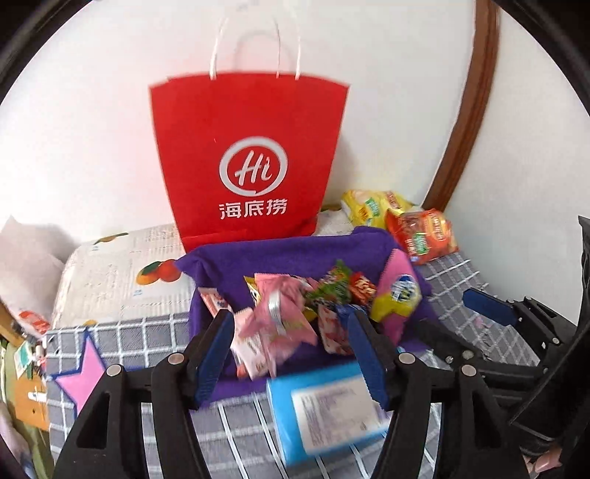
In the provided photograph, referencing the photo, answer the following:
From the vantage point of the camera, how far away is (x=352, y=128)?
39.0 centimetres

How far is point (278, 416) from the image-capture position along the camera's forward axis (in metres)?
0.167

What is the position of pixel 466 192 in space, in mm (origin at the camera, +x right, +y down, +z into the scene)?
(525, -190, 507)

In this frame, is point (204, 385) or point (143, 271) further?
point (143, 271)

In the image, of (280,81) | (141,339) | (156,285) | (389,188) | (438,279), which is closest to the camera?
(280,81)

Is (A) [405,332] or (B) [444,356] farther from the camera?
(A) [405,332]

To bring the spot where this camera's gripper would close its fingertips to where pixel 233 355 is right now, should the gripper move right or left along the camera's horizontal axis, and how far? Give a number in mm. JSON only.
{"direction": "left", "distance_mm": 68}

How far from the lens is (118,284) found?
0.293m

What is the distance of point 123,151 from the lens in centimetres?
26.9

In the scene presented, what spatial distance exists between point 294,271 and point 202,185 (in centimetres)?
18.6

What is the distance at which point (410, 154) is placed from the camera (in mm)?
483

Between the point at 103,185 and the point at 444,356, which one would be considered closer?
the point at 444,356

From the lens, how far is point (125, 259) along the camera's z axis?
0.329 m

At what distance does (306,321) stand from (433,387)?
149 millimetres

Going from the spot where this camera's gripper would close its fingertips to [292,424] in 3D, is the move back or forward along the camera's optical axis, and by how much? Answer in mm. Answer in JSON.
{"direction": "forward", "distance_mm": 32}

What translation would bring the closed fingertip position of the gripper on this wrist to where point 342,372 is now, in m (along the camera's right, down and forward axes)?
(0.052, 0.081, 0.071)

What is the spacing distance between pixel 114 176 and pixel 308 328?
39.5cm

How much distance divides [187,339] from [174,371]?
8.82 inches

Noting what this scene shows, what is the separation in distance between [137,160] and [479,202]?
2.694ft

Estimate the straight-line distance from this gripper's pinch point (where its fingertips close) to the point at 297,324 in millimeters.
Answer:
75

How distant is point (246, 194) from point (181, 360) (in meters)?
0.250

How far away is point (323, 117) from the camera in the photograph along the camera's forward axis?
9.25 inches

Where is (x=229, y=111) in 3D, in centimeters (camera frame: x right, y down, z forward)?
(-6.4, -15.2, 19.7)

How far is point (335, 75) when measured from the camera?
29.8 centimetres

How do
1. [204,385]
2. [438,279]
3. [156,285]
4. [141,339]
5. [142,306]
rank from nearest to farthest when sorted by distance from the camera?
[204,385]
[141,339]
[142,306]
[156,285]
[438,279]

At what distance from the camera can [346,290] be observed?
29.0 centimetres

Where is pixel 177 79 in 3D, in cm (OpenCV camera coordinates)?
(-11.1, -17.4, 15.1)
